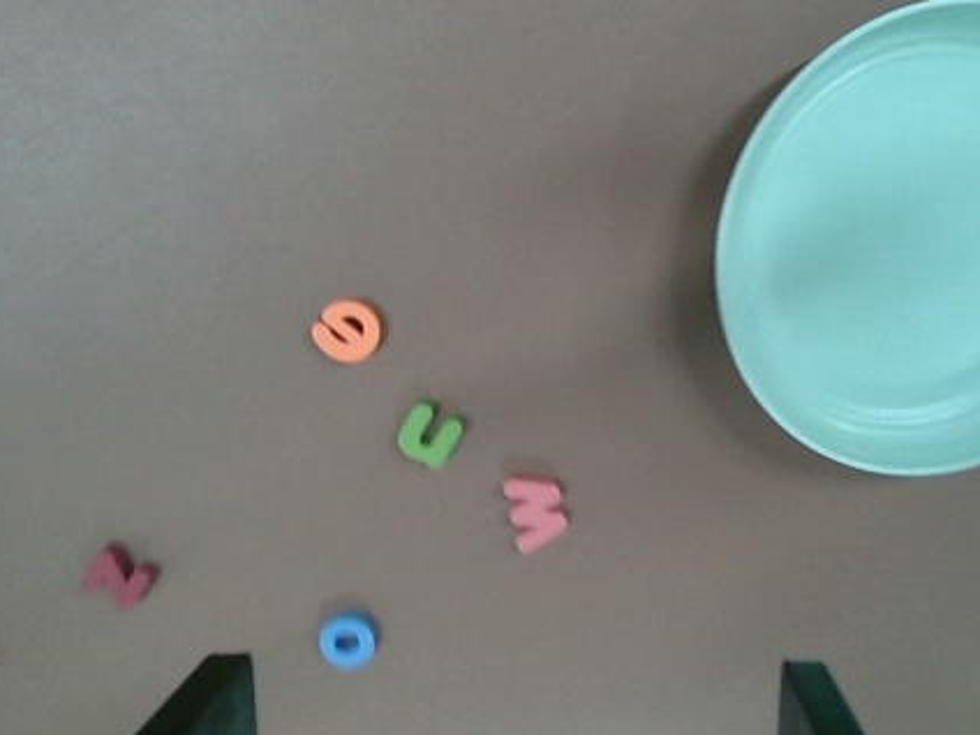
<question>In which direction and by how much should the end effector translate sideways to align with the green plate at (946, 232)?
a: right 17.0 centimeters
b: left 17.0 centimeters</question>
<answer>a</answer>
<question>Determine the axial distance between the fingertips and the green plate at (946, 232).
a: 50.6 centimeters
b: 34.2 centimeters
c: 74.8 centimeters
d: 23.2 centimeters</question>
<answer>d</answer>
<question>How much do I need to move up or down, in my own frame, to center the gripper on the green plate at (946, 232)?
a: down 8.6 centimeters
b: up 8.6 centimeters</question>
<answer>b</answer>
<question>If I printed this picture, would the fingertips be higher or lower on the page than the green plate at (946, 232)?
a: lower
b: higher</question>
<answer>a</answer>
